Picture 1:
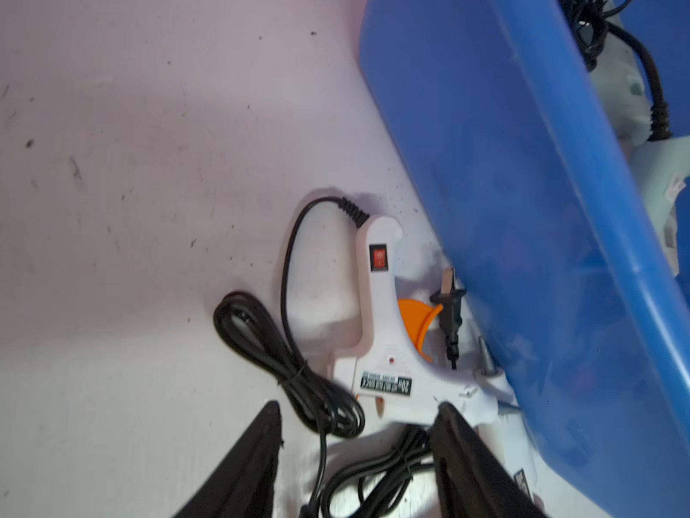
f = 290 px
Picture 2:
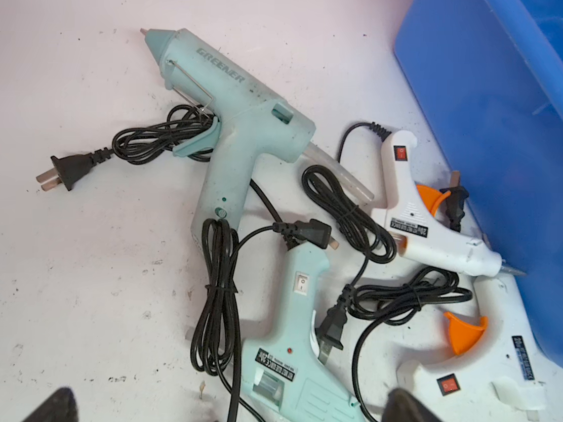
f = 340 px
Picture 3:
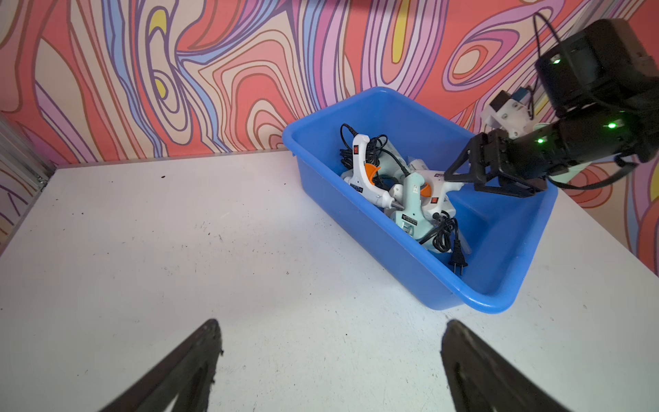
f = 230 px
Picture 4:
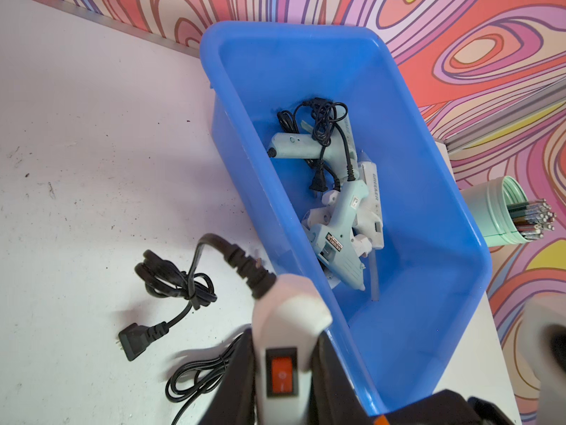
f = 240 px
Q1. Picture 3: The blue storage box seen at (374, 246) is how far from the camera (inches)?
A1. approx. 14.7 inches

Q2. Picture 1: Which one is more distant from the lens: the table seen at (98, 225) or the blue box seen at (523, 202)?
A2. the table

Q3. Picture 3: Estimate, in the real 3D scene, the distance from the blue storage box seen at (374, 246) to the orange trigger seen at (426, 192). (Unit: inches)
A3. approx. 5.8 inches

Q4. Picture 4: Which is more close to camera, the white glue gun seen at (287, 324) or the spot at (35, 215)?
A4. the white glue gun seen at (287, 324)

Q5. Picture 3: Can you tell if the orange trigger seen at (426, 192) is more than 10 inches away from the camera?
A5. yes

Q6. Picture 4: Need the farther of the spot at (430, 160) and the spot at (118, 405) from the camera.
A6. the spot at (430, 160)

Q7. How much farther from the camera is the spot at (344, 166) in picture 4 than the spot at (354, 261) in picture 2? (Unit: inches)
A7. 2.5 inches

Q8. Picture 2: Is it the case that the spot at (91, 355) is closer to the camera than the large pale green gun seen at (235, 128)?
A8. yes

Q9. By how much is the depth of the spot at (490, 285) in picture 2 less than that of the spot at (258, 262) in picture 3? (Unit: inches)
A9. 3.1 inches

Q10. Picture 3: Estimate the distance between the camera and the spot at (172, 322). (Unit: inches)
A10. approx. 12.3 inches

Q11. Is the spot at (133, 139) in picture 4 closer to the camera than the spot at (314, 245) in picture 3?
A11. yes

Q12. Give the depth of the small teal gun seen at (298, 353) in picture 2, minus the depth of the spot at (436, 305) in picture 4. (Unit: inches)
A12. -3.3 inches

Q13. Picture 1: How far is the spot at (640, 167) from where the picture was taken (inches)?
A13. approx. 6.8 inches

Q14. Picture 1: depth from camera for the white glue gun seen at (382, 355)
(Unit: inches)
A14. approx. 6.5 inches

